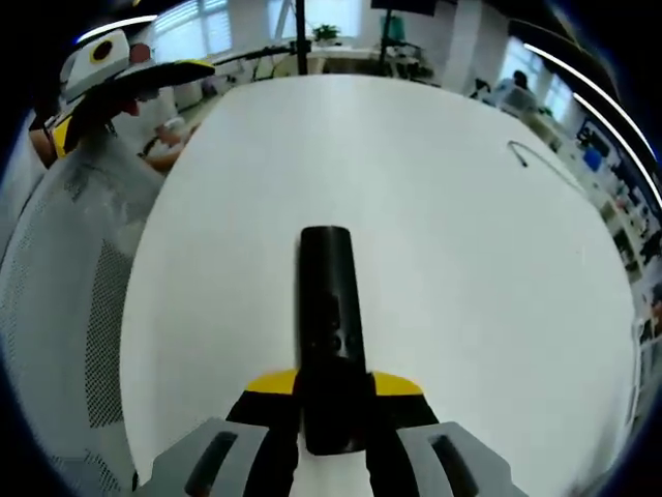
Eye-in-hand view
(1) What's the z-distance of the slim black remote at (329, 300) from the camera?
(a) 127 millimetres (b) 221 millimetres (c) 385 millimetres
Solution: (a) 127 millimetres
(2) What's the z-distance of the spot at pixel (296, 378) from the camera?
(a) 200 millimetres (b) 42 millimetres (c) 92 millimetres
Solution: (c) 92 millimetres
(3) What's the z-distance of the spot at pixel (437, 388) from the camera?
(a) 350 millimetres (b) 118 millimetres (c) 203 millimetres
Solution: (b) 118 millimetres
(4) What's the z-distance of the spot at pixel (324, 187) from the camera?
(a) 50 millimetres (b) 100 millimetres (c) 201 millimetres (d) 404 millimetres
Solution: (c) 201 millimetres
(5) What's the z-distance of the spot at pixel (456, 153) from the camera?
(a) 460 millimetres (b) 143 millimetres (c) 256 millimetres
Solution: (c) 256 millimetres
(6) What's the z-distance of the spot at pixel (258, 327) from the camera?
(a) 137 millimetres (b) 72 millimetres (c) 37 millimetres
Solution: (a) 137 millimetres
